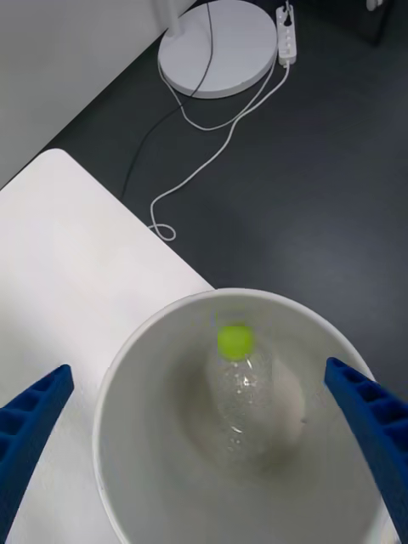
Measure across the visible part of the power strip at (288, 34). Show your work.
Physical size: about 7.9 cm
Endpoints: (277, 34), (295, 34)
Size in the image = 295 - 277 = 18 px
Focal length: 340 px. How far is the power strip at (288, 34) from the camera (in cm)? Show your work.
Distance from the camera = focal length * physical size / size in the image = 340 * 7.9 / 18 = 149.2 cm
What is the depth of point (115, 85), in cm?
162.4
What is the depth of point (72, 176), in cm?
60.6
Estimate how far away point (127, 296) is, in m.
0.519
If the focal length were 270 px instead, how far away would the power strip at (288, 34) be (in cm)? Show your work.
Distance from the camera = focal length * physical size / size in the image = 270 * 7.9 / 18 = 118.5 cm
